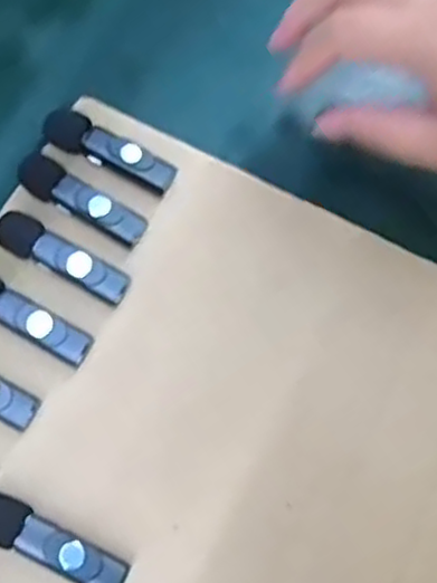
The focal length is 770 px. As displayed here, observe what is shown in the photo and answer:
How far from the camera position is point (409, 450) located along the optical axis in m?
0.347

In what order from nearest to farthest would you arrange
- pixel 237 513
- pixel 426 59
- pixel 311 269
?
1. pixel 426 59
2. pixel 237 513
3. pixel 311 269

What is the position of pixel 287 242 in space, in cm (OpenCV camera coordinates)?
(3.2, -2.3, 36.5)

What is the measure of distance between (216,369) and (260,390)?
2.2cm

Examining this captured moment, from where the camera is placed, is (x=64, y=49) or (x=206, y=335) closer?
(x=206, y=335)

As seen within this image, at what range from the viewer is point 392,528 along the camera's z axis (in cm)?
33.6

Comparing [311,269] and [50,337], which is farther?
[311,269]

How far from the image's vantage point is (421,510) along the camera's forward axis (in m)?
0.340

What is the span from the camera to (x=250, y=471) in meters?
0.333

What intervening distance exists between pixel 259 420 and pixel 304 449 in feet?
0.073

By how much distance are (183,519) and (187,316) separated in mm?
85

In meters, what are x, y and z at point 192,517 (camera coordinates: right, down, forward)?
(-0.011, 0.093, 0.325)

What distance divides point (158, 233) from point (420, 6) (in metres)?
0.147

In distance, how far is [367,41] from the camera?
291 millimetres

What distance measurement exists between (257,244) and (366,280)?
0.173 feet

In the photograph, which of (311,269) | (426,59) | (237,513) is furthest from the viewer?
(311,269)

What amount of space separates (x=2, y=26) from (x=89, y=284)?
0.157m

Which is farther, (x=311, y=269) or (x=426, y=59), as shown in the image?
(x=311, y=269)

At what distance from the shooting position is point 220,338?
34.6 centimetres

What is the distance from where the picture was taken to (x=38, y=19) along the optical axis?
39.0cm

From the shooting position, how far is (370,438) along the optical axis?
13.64 inches

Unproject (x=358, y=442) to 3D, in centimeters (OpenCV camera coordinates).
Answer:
(5.9, 6.5, 34.5)

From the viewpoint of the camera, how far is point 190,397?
13.22 inches
